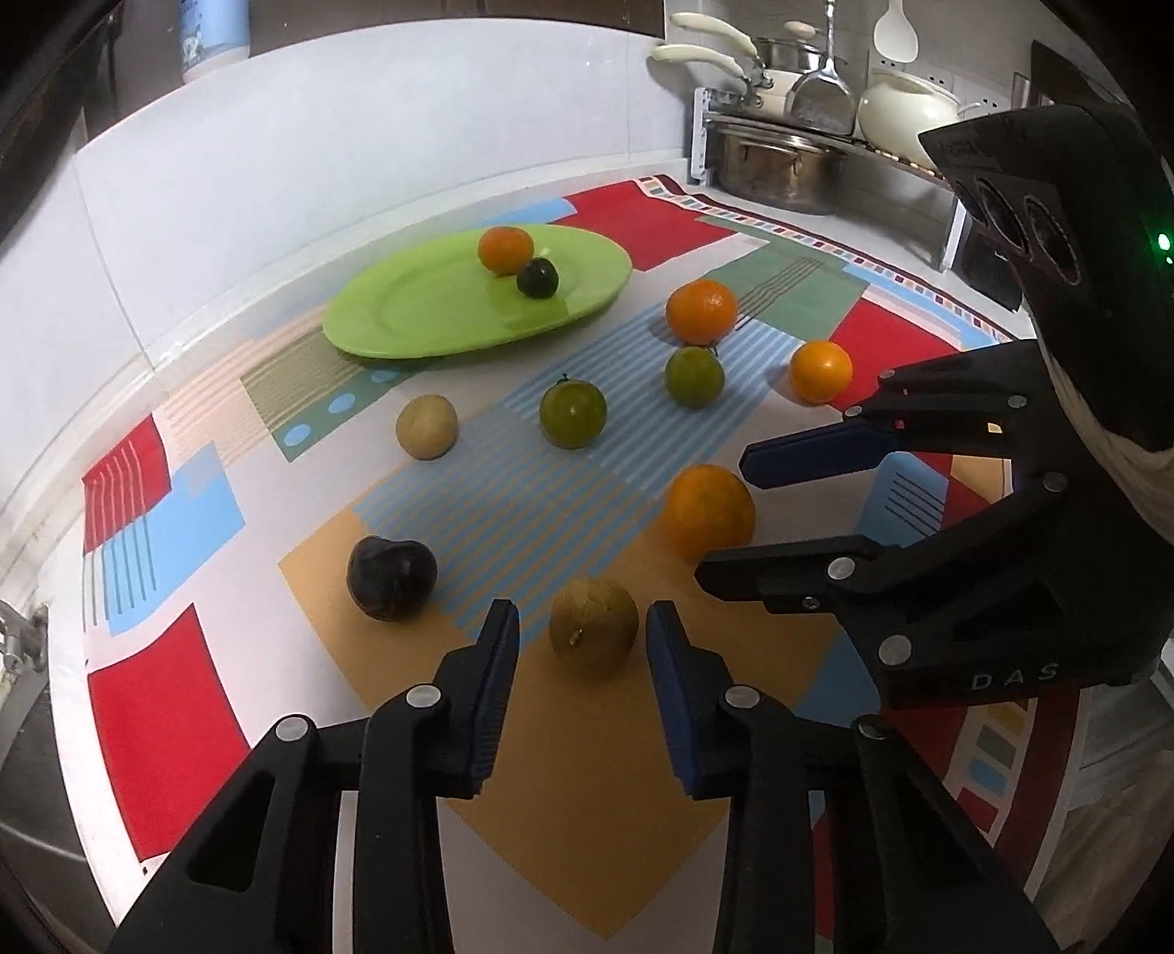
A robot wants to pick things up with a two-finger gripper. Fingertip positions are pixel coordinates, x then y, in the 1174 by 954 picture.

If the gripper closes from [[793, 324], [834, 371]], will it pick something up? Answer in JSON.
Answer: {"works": false, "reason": "finger_hits_object"}

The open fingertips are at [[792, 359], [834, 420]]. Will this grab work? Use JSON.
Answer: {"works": true}

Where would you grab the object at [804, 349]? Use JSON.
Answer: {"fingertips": [[743, 366], [884, 412]]}

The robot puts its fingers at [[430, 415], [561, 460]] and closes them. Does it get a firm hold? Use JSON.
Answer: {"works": false, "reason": "slips"}

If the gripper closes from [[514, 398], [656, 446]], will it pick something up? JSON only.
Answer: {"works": true}

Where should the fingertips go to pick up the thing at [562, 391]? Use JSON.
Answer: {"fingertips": [[519, 432], [631, 424]]}

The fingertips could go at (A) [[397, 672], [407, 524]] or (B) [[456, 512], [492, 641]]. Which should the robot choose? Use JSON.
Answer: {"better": "A", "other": "misses"}

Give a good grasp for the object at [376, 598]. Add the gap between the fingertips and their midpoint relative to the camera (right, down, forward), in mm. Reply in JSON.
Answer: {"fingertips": [[346, 638], [463, 545]], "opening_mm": 54, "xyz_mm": [-61, 32, 144]}

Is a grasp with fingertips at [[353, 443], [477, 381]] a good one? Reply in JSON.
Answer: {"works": false, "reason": "misses"}

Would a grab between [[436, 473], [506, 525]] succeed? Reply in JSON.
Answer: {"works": false, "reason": "misses"}

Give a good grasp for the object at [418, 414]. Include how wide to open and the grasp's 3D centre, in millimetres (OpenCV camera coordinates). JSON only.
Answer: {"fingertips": [[375, 453], [492, 432]], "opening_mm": 55, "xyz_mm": [-66, -24, 190]}

